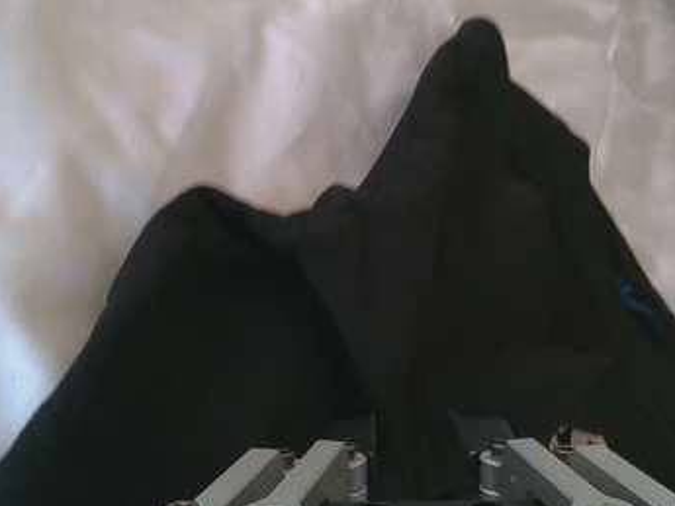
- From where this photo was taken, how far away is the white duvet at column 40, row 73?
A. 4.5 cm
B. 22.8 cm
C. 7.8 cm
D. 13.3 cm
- B
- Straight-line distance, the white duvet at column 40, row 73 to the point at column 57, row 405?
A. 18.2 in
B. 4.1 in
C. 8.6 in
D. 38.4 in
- B
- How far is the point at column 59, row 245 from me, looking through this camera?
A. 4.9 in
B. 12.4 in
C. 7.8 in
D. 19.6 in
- C
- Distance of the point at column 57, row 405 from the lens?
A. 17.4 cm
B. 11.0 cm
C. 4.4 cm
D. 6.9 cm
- A
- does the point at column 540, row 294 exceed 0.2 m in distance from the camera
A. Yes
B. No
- A
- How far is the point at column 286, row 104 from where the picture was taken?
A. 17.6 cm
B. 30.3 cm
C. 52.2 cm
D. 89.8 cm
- B
